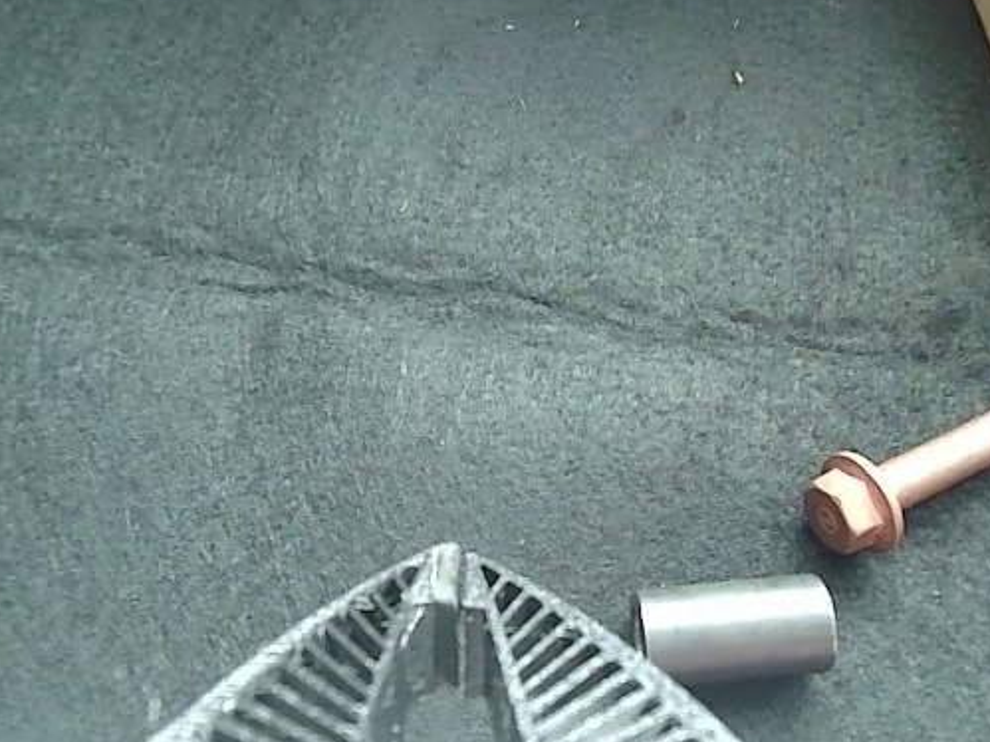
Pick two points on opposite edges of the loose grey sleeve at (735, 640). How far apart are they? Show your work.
Real size ≈ 1.6 cm
Opposite edges: (729, 582), (740, 681)
Apparent size = √((740 − 729)² + (681 − 582)²) = 100 px
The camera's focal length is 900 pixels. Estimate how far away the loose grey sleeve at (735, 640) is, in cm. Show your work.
Depth = focal length × real size ÷ apparent size = 900 × 1.6 ÷ 100 = 14.4 cm
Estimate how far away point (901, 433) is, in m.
0.18
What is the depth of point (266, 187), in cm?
20.0
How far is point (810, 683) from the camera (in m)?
0.16
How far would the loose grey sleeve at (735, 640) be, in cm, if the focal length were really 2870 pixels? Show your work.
Depth = focal length × real size ÷ apparent size = 2870 × 1.6 ÷ 100 = 45.9 cm
